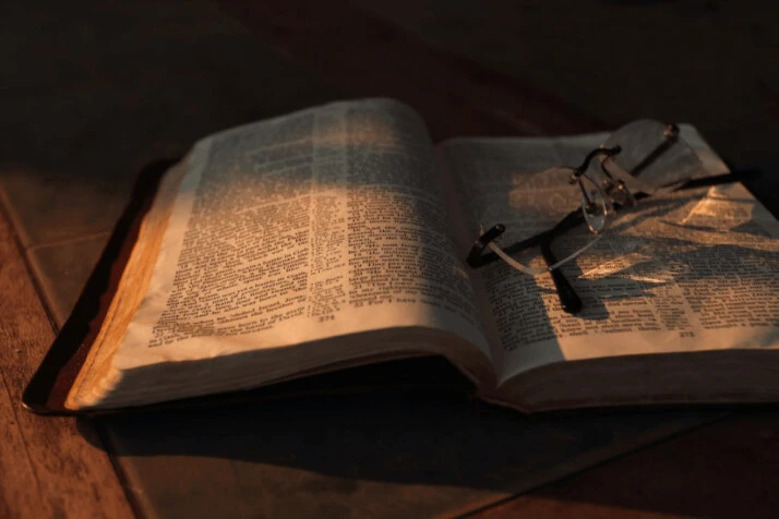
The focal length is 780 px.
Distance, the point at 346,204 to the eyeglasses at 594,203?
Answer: roughly 11.9 centimetres
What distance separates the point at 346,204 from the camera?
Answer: roughly 34.0 centimetres
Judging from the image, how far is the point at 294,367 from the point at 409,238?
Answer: roughly 7.3 centimetres
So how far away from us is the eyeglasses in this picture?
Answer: roughly 36.8 centimetres
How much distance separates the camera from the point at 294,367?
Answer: roughly 28.7 centimetres
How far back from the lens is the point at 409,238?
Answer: roughly 32.0 centimetres
